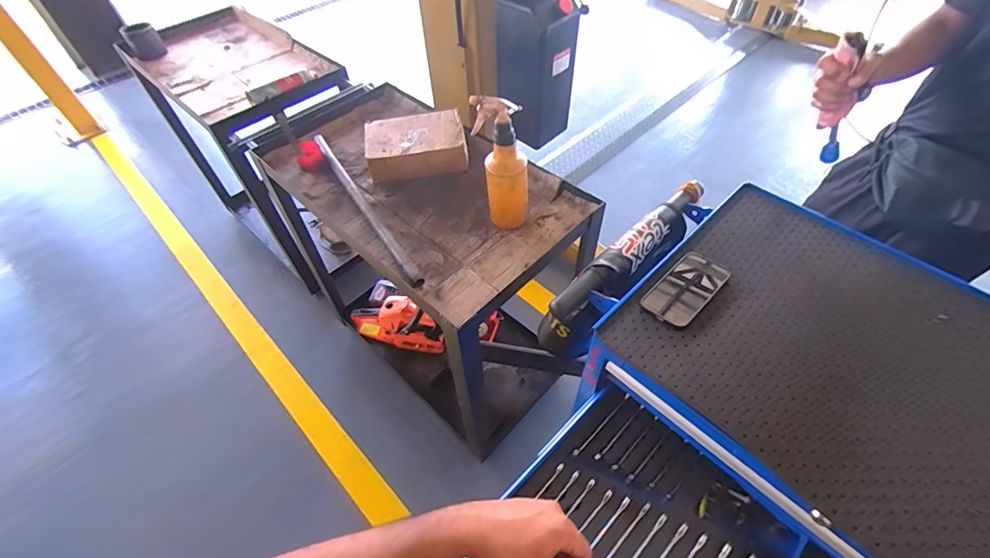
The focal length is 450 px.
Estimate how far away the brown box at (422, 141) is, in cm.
113.7
